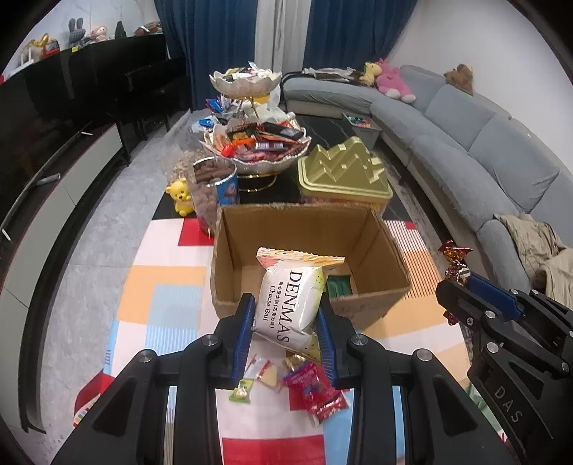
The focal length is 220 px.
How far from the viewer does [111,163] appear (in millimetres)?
1105

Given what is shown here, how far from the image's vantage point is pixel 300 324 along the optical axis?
0.095 metres

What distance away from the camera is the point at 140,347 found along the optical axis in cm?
28.9

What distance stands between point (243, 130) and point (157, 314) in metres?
0.509

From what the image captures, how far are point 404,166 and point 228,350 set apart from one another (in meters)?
1.687

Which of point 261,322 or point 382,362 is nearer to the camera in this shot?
point 382,362

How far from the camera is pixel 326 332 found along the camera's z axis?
0.085 m

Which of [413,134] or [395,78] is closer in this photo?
[413,134]

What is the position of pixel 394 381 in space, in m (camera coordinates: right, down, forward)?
(0.041, 0.051, 0.063)

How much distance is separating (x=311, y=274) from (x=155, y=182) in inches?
56.96

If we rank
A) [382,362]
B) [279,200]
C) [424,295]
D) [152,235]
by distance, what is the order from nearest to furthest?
[382,362] < [424,295] < [152,235] < [279,200]

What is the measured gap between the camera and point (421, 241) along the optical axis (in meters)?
0.486

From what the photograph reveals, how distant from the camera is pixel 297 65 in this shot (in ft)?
6.166

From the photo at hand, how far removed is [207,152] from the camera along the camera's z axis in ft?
1.498

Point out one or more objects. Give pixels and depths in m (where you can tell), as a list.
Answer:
- colourful mat [160,286]: 0.368 m
- open cardboard box [375,229]: 0.316 m
- tiered snack bowl [258,143]: 0.478 m
- grey sofa [484,143]
- yellow bear toy [179,194]: 0.442 m
- green packet [338,286]: 0.368 m

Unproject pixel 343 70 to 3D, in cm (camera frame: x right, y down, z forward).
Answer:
(60.2, -174.4, 165.9)

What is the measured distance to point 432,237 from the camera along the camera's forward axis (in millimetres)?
1045

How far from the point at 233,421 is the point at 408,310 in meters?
0.369
